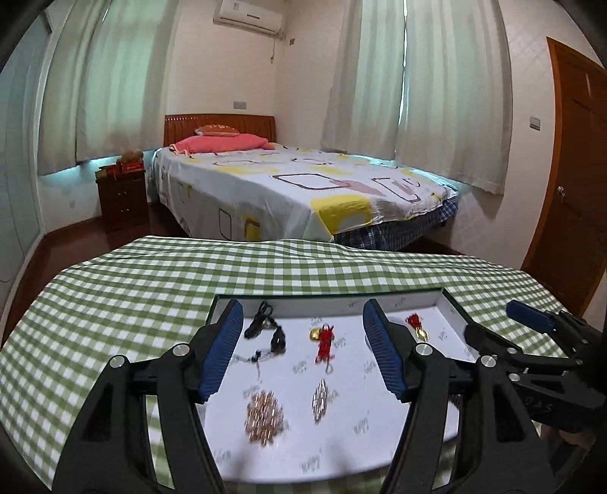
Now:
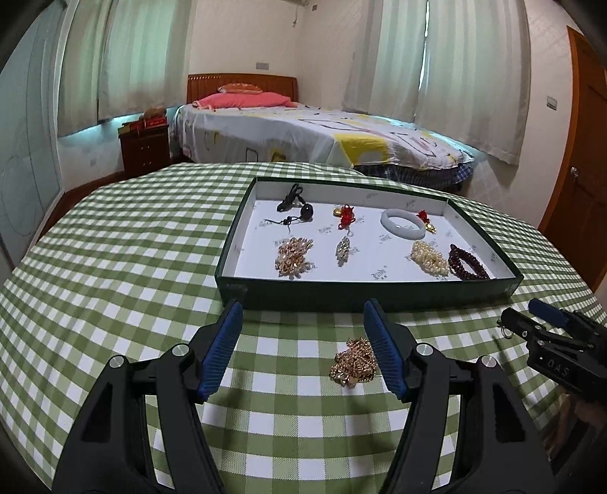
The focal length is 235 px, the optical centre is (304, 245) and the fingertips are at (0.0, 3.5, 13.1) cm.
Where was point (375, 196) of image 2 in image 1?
[358, 303]
